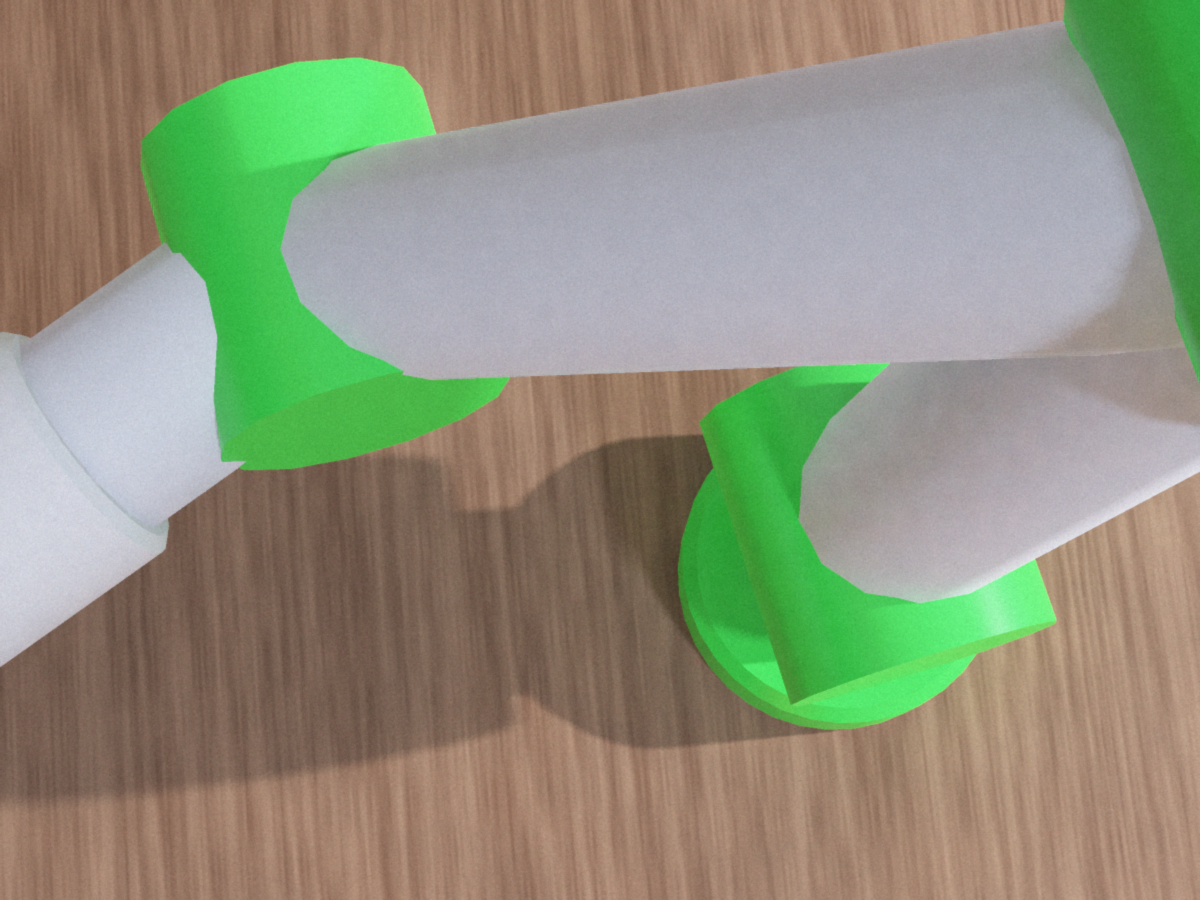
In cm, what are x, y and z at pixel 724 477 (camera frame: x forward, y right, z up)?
(53.1, 3.2, -0.7)

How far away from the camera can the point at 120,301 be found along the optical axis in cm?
48.1

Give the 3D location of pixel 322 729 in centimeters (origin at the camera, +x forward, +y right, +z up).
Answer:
(62.1, -8.5, -8.5)

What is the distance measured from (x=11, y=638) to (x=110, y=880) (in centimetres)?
14.8

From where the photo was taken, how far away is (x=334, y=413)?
1.570ft

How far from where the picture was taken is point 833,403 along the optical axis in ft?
1.66

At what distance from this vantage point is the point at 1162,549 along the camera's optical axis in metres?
0.64

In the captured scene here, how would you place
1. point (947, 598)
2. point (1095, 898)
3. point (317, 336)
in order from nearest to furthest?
point (317, 336), point (947, 598), point (1095, 898)

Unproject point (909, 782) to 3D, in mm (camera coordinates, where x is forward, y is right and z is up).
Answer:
(620, 94, -101)

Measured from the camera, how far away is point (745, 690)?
0.60 meters

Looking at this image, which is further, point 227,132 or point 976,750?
point 976,750

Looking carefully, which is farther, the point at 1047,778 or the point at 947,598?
the point at 1047,778

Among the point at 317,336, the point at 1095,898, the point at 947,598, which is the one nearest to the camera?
the point at 317,336

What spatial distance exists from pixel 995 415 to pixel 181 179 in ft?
0.67

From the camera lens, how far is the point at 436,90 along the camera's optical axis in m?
0.66

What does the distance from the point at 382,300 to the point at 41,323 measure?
24.4 centimetres

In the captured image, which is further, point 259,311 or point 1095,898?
point 1095,898

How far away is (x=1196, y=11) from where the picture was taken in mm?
281

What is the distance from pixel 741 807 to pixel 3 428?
0.851 feet

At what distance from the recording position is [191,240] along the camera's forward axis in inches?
18.80

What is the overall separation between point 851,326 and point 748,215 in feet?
0.09

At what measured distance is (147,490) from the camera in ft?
1.59

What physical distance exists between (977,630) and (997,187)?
197 millimetres
